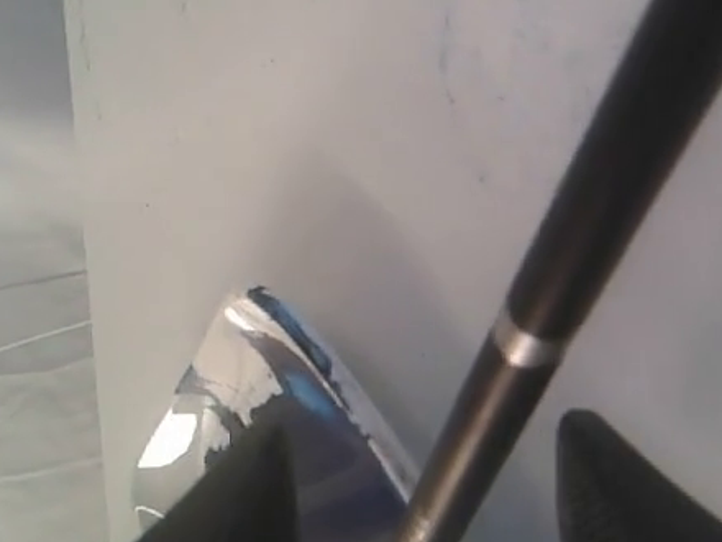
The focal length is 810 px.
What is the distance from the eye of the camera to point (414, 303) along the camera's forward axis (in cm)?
19.2

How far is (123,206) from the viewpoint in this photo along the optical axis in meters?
0.387

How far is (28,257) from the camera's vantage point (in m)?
0.557

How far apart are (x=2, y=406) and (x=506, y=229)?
0.568 meters

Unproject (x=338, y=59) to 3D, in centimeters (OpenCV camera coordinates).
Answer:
(-0.5, -5.1, 19.5)

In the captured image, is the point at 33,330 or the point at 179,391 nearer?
the point at 179,391

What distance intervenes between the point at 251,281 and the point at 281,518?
0.182m

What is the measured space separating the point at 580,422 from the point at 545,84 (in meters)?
0.061

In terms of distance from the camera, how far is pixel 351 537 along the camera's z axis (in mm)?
232

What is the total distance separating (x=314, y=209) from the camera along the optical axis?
0.224 meters

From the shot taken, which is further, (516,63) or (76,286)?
(76,286)

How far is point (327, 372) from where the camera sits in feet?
0.623

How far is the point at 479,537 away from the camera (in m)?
0.189

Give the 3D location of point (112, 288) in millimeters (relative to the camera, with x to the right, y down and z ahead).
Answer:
(-132, 9, 442)

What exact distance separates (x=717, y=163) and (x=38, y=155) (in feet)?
1.552

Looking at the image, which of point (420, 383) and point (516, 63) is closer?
point (516, 63)

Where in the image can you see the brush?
(606,184)

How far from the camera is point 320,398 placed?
0.735ft
